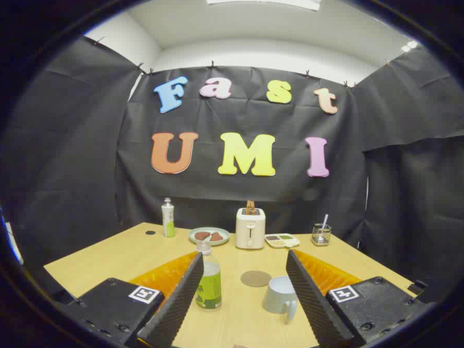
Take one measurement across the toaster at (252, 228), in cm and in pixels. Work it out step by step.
Actual size ≈ 11.6 cm
Opposite edges: (236, 228), (264, 229)
Size in pixels = √((264 − 236)² + (229 − 228)²) = 28 px
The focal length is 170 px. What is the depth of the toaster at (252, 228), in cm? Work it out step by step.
Depth = focal length × actual size ÷ size in pixels = 170 × 11.6 ÷ 28 = 70.4 cm
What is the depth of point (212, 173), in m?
0.961
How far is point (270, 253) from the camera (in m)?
0.623
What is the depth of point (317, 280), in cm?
9.0
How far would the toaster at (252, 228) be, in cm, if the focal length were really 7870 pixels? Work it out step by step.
Depth = focal length × actual size ÷ size in pixels = 7870 × 11.6 ÷ 28 = 3260.4 cm
